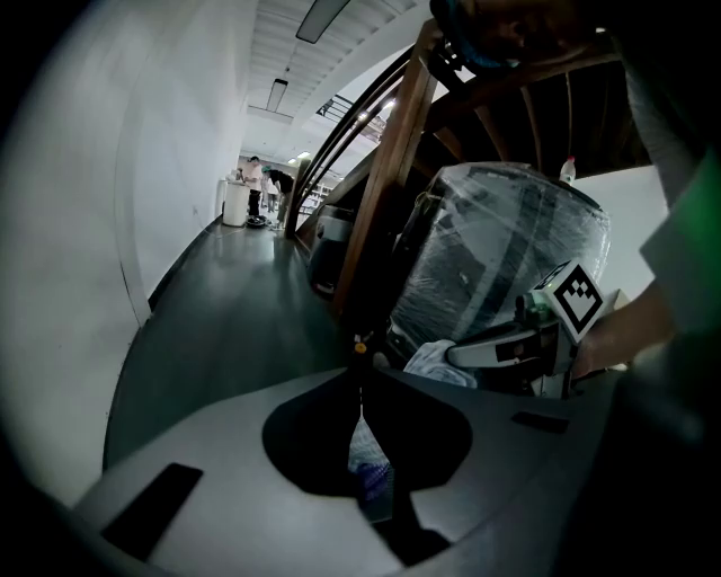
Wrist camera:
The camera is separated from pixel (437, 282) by 58 cm.
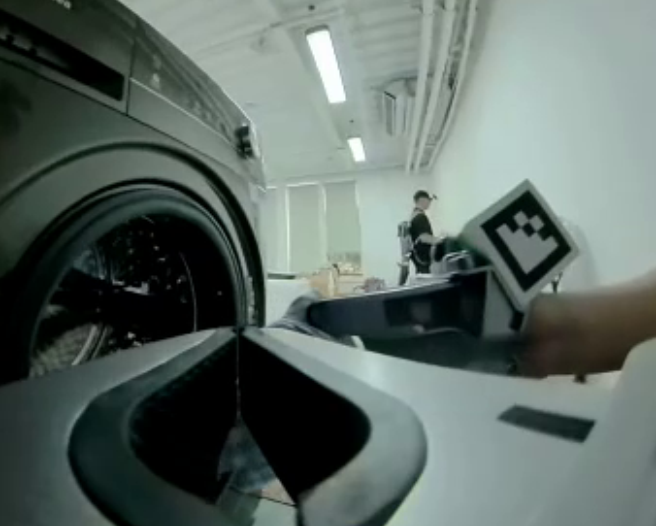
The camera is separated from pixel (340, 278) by 565 cm.
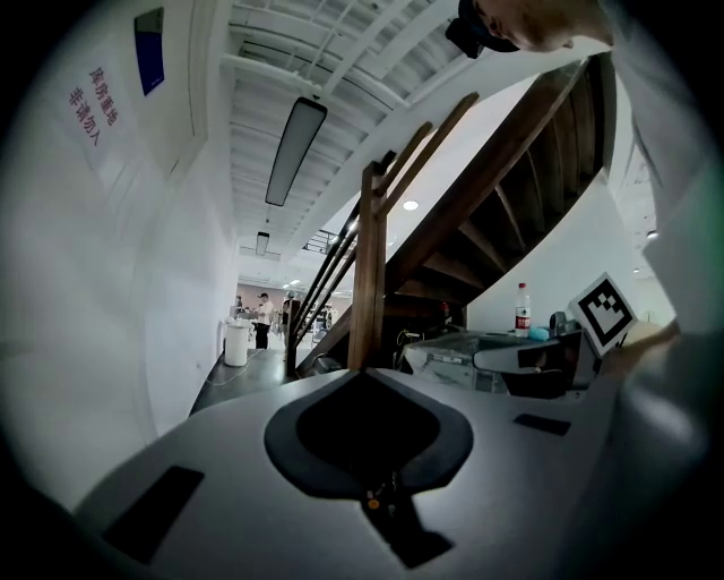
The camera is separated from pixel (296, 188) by 186 cm.
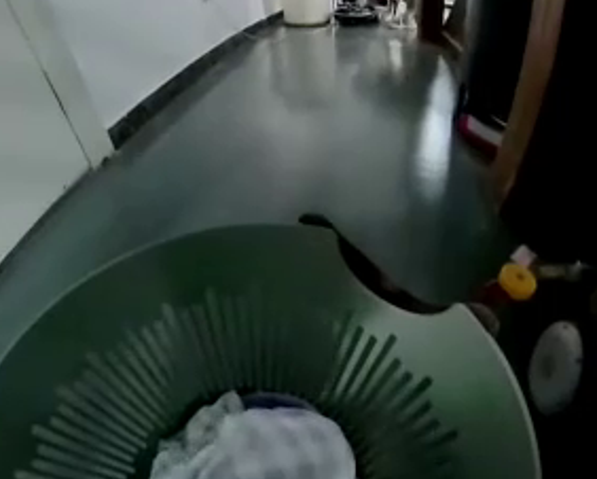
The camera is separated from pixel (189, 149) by 103 cm.
